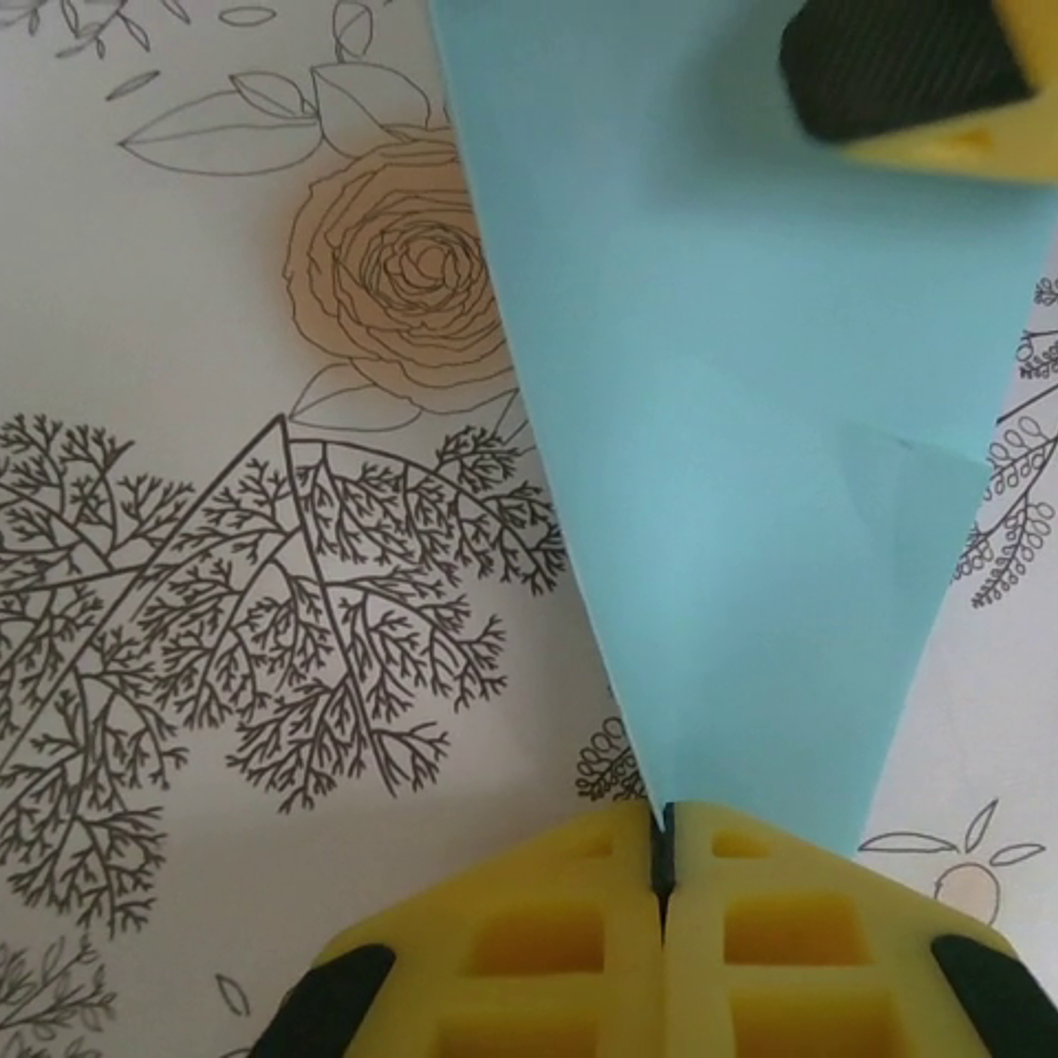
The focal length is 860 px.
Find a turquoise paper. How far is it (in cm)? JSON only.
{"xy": [741, 439], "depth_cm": 11.1}
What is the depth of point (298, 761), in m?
0.096
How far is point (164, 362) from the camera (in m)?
0.107
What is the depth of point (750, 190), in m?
0.122
